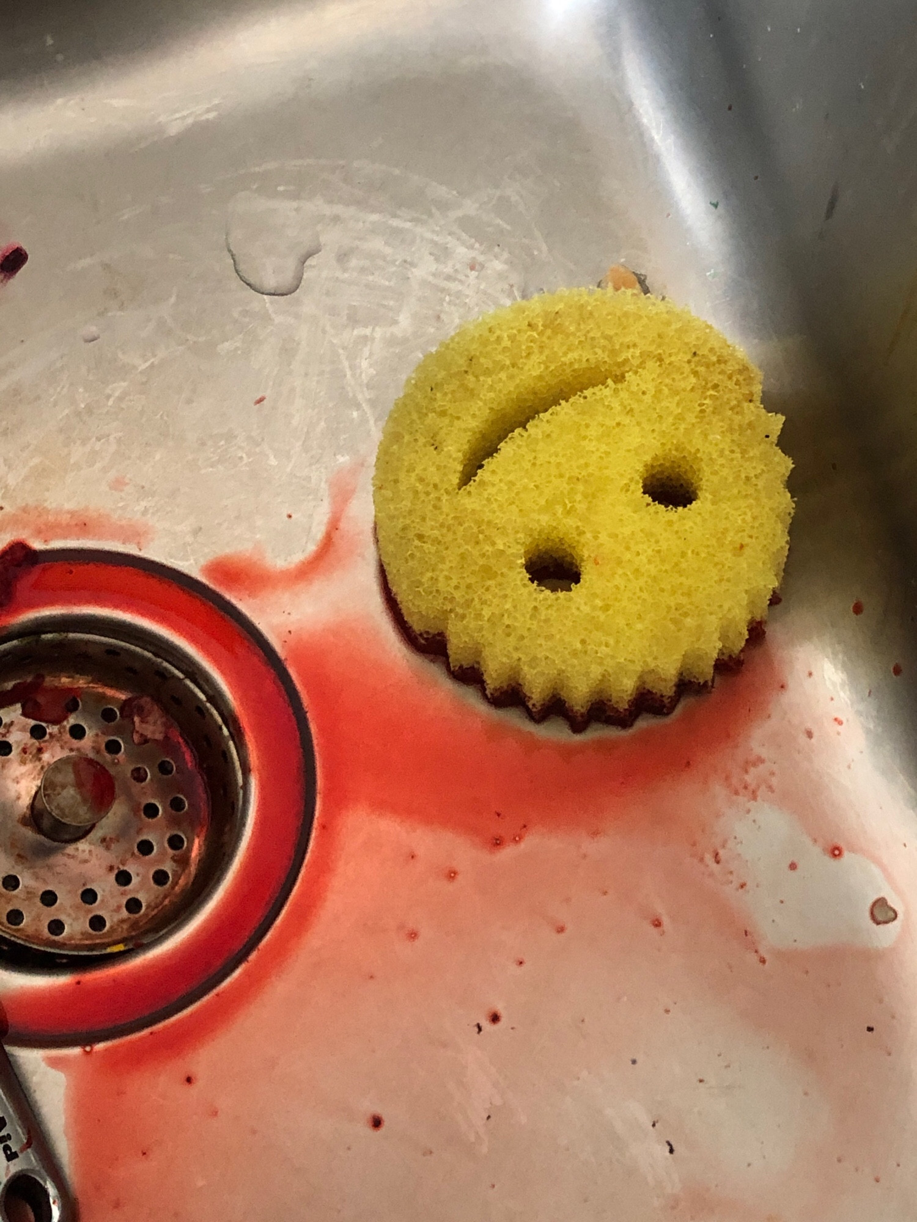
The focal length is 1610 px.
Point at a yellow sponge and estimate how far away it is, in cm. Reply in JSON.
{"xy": [583, 502], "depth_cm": 39.4}
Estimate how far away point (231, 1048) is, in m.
0.393
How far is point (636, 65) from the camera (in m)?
0.468
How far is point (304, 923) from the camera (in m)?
0.403
